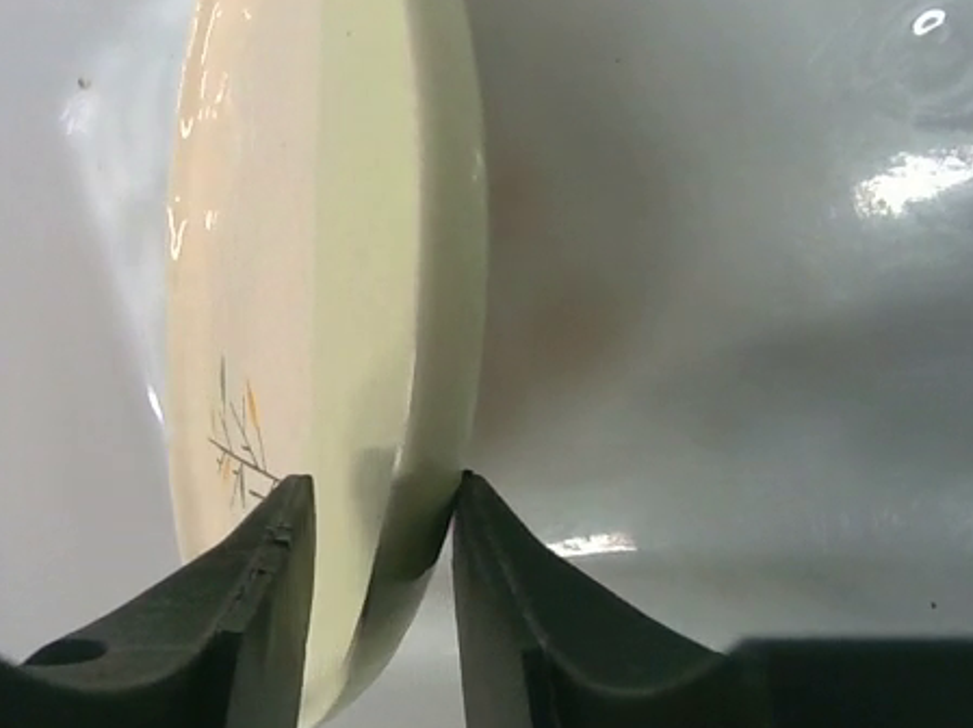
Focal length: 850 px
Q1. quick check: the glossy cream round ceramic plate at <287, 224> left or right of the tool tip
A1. Left.

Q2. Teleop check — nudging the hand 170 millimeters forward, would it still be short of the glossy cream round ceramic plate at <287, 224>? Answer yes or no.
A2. No.

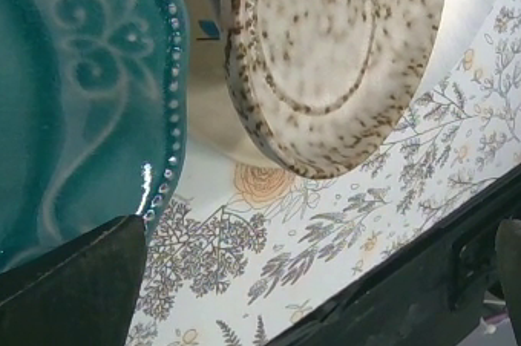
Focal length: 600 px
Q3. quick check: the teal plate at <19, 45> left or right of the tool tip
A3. Left.

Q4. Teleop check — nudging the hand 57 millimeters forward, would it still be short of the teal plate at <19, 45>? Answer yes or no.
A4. No.

